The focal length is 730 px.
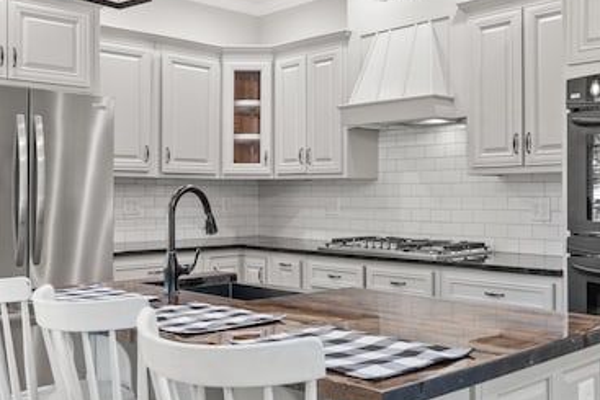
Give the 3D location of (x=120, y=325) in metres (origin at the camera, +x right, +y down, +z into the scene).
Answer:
(-0.41, 0.29, 1.70)

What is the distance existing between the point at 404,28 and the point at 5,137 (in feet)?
7.77

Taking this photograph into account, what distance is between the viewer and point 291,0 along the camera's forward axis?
5767mm

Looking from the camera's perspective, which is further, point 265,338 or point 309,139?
point 309,139

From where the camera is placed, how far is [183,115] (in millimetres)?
5261

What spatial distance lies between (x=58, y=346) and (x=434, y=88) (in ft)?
9.86

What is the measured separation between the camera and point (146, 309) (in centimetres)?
156

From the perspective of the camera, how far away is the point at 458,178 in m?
4.67

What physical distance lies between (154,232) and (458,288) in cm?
259

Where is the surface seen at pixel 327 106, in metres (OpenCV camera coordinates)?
(0.20, -0.65, 5.08)

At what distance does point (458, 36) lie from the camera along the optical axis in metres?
4.19

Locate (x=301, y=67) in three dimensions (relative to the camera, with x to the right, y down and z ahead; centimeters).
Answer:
(1, -96, 527)

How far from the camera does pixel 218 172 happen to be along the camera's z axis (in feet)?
17.9

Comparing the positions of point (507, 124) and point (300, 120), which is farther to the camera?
point (300, 120)

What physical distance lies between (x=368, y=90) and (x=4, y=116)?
2135 millimetres

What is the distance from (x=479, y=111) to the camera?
4.12m

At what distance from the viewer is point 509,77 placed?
3958 mm

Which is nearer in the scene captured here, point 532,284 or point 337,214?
point 532,284

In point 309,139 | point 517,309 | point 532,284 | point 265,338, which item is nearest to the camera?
point 265,338

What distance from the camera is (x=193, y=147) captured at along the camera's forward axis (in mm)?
5306

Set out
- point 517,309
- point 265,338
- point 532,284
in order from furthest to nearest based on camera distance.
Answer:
1. point 532,284
2. point 517,309
3. point 265,338

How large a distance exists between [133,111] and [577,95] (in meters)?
2.96

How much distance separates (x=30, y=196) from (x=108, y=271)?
607mm
